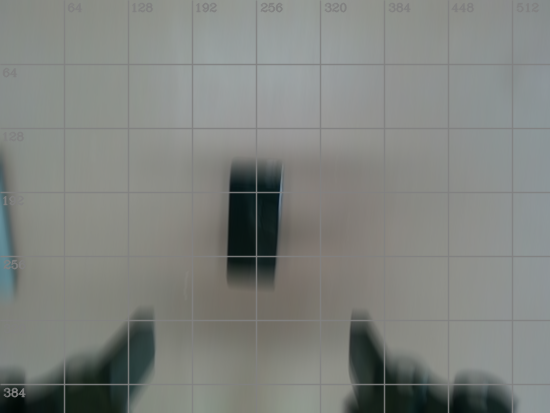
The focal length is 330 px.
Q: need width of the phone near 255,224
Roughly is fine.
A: 7 cm
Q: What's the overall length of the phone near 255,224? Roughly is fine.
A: 16 cm
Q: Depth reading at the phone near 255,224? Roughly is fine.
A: 47 cm
